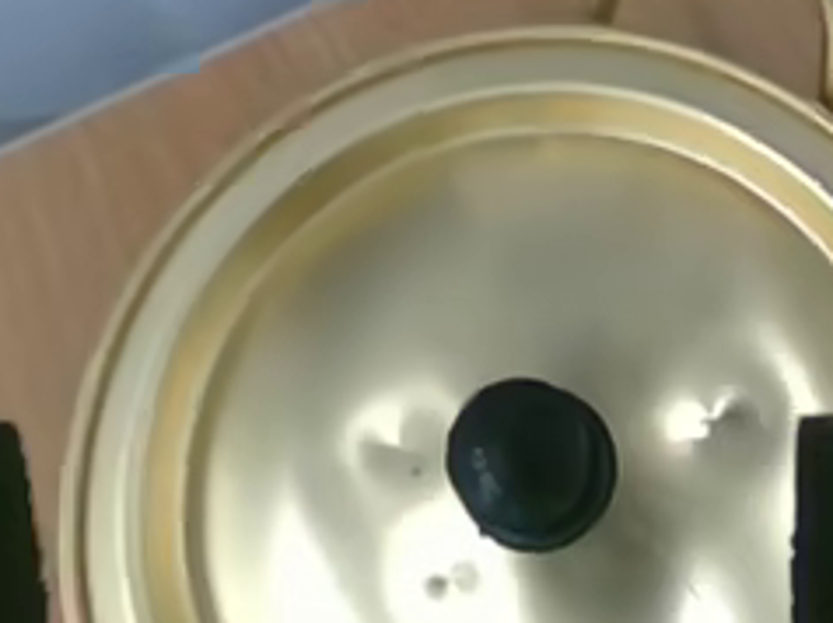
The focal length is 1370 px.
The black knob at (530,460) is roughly 1 in across.
